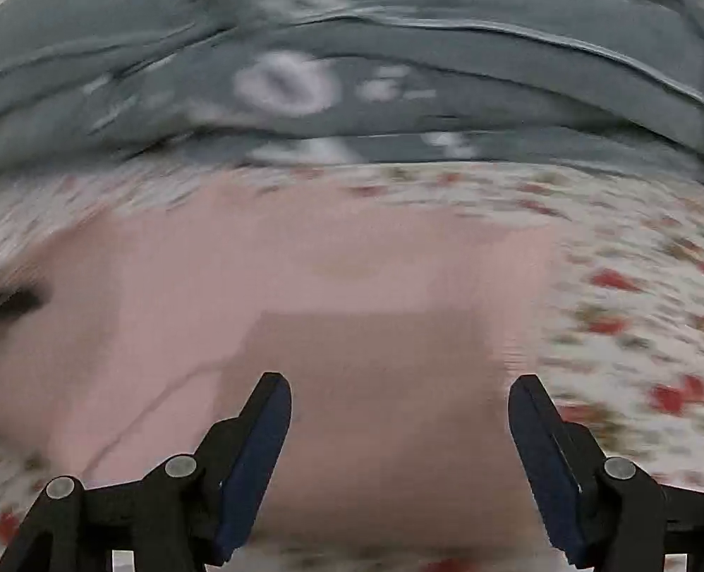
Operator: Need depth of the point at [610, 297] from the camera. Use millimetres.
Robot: Close to 230 mm.
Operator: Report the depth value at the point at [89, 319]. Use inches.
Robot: The camera is 9.4 in from the point at [89, 319].
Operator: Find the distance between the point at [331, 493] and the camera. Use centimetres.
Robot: About 15.6 cm from the camera.
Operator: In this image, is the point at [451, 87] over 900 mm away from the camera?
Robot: nope
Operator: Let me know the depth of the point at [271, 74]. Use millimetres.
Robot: Roughly 391 mm.
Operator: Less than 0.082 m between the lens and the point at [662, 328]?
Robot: nope
